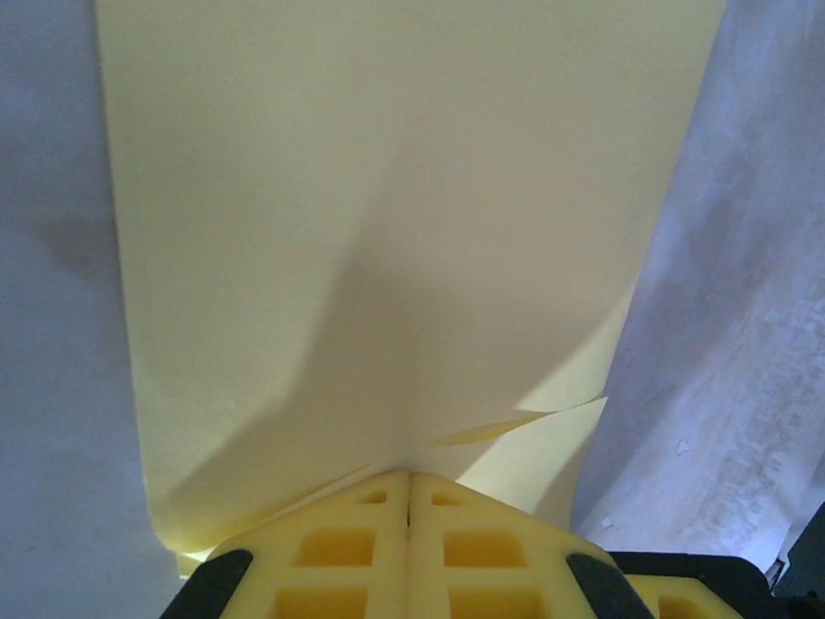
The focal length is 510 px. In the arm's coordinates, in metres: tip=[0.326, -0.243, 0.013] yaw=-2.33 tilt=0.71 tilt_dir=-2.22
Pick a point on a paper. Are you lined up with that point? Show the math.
Paper: pixel (388, 205)
Spot straight below the gripper: (408, 498)
Offset right in the image ≈ -0.005 m
Offset up in the image ≈ 0.055 m
Image right, in the arm's axes = (cos(yaw), sin(yaw)) = (cos(-2.33), sin(-2.33)) = (-0.688, -0.725)
Image up, in the arm's axes = (-sin(yaw), cos(yaw)) = (0.725, -0.688)
Move = offset right · image right + offset up · image up = -0.005 · (-0.688, -0.725) + 0.055 · (0.725, -0.688) = (0.043, -0.034) m
Goal = tip + move = (0.326, -0.243) + (0.043, -0.034) = (0.369, -0.277) m
Distance to move = √(0.043² + (-0.034)²) = 0.055 m
Lined up (within 0.02 m)? 0.055 ≥ 0.02, so no
